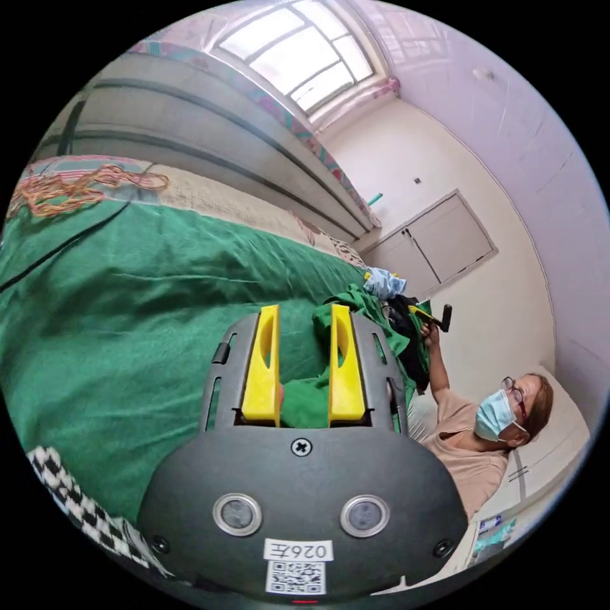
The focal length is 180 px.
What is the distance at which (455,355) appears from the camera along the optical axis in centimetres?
245.0

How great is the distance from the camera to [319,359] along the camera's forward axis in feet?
1.494

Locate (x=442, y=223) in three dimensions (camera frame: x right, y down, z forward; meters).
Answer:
(2.298, -1.483, 2.310)

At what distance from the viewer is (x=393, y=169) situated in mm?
2464

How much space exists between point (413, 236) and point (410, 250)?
0.868 feet

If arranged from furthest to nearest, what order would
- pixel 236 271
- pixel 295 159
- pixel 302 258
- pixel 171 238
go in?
1. pixel 295 159
2. pixel 302 258
3. pixel 236 271
4. pixel 171 238

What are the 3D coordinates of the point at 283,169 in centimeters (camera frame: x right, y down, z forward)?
(-18.8, -109.0, 112.3)

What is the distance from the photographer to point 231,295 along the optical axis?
0.361 m

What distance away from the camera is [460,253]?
2255 millimetres

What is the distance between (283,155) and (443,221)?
9.305ft

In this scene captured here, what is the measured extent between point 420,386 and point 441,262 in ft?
8.084

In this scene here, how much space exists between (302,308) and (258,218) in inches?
15.12

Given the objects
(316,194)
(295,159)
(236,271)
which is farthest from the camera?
(316,194)

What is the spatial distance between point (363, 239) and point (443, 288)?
1706 millimetres

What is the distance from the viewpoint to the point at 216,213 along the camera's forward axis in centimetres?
44.1

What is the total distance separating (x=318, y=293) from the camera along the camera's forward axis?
2.126 ft

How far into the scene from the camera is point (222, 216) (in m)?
0.456

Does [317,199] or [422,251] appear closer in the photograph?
[317,199]

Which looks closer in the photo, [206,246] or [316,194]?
[206,246]

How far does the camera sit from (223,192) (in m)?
0.523

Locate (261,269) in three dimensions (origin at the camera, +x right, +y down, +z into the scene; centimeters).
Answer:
(-12.1, -10.9, 45.4)

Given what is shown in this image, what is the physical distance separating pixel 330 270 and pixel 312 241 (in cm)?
20.7

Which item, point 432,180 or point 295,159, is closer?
point 295,159
